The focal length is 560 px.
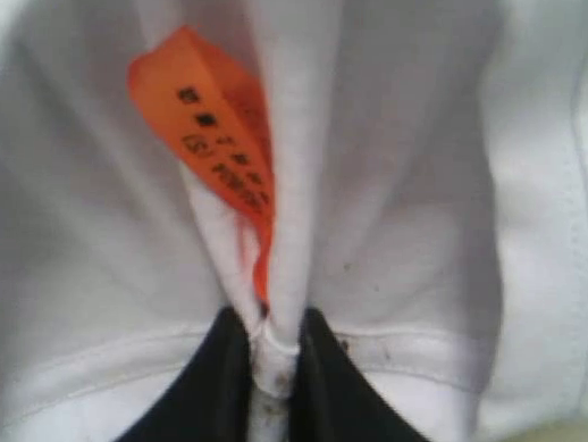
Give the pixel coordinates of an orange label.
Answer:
[208, 125]

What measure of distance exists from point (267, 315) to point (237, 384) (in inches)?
0.99

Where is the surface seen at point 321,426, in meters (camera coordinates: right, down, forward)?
(0.004, 0.028, 0.077)

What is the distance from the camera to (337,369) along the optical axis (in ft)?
0.296

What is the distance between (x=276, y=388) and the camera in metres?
0.100

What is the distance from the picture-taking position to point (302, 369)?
3.72 inches

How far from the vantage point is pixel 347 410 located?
0.080m

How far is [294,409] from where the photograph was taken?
0.079 m

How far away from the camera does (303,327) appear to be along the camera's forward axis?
10.5 centimetres

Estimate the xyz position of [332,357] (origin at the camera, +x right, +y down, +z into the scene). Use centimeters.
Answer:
(0.6, 2.2, 9.3)

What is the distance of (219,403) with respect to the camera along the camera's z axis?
81mm

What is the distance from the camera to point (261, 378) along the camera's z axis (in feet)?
0.289
